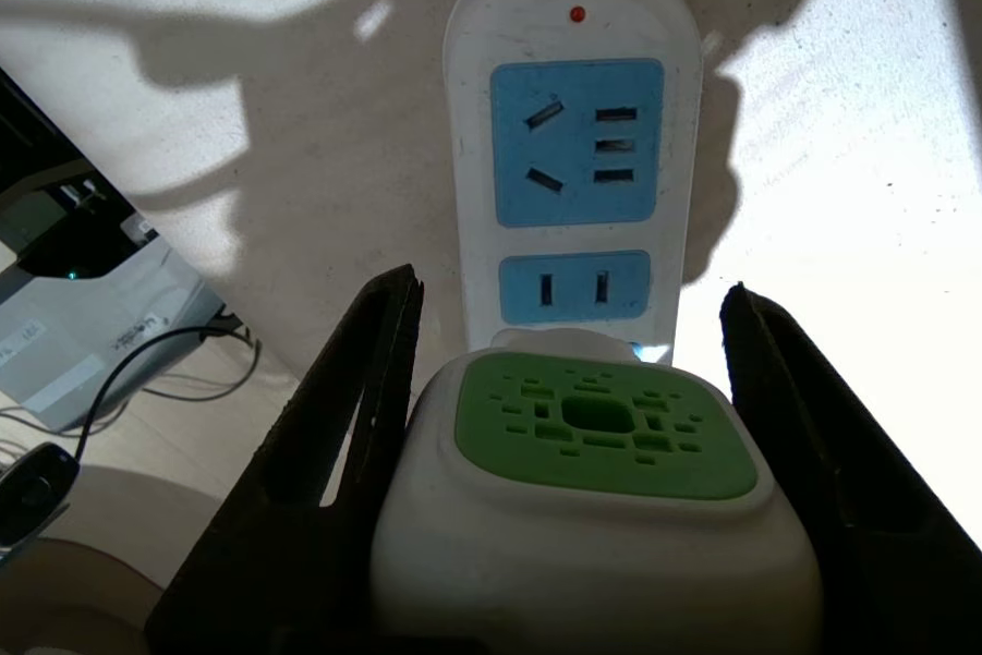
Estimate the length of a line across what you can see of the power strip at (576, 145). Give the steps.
True size ≈ 5.4 cm
Edges: (451, 138), (695, 152)
Apparent size = sqrt((695 - 451)^2 + (152 - 138)^2) = 244 px
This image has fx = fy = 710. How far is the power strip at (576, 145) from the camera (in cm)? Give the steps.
Distance from the camera = focal length * true size / apparent size = 710 * 5.4 / 244 = 15.7 cm
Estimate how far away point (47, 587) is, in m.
1.44
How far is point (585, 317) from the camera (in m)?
0.17
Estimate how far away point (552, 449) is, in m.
0.08
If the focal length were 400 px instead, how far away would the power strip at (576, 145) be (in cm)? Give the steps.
Distance from the camera = focal length * true size / apparent size = 400 * 5.4 / 244 = 8.9 cm
